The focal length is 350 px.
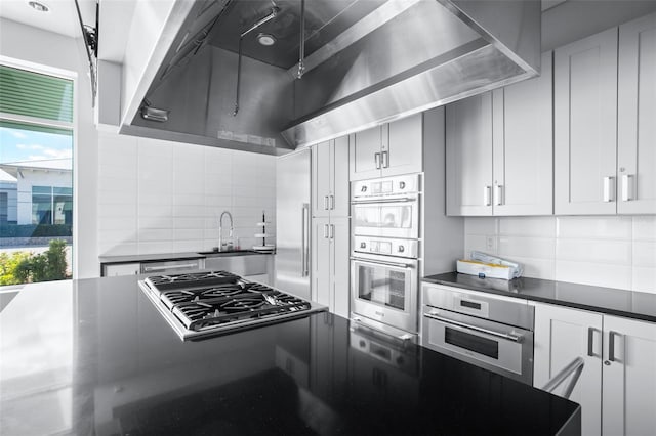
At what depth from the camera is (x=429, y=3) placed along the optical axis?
0.98 metres

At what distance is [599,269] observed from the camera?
2160 millimetres

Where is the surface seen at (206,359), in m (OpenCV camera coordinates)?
(-0.31, 0.37, 0.89)

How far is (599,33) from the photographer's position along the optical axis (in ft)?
6.41

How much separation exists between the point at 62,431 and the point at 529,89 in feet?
8.82

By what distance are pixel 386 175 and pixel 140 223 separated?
275cm

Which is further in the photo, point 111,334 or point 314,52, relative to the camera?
point 314,52

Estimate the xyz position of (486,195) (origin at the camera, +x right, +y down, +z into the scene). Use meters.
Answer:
(1.10, -0.15, 2.41)

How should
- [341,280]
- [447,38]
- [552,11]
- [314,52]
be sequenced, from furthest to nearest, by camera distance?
[341,280]
[552,11]
[314,52]
[447,38]

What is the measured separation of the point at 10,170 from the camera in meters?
3.36

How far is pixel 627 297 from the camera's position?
1.87 meters

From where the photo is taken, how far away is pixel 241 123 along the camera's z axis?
1.50 m

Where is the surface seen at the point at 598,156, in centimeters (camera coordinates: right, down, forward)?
(152, -35, 195)

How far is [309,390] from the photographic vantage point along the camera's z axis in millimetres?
719

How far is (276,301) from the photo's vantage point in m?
1.40

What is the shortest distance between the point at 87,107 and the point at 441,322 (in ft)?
12.8

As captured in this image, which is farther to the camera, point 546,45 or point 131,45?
point 546,45

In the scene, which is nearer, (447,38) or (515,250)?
(447,38)

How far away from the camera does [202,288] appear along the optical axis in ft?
5.57

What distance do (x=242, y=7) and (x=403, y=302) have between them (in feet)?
7.11

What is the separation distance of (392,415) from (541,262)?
88.6 inches

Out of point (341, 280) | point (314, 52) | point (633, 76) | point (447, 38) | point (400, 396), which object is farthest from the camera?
point (341, 280)

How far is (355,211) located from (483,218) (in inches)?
40.0
